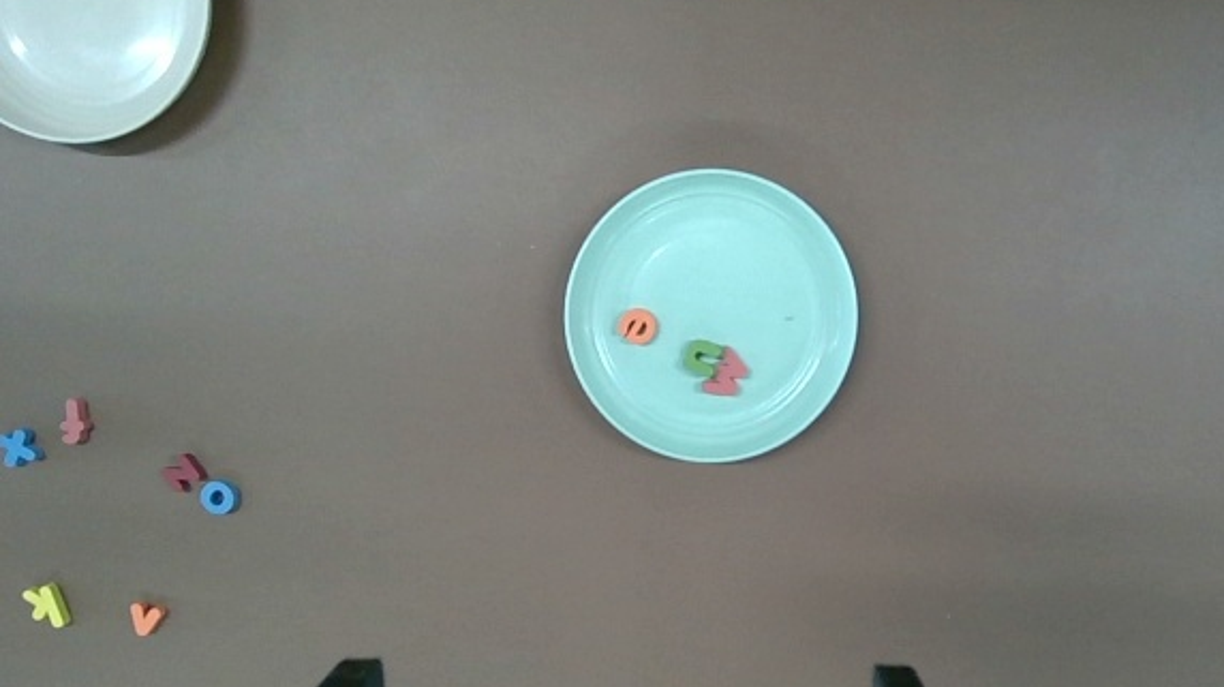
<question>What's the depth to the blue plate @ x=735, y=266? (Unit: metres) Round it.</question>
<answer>I'd say 0.58 metres.</answer>
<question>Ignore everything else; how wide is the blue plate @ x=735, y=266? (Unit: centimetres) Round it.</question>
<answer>roughly 20 centimetres</answer>
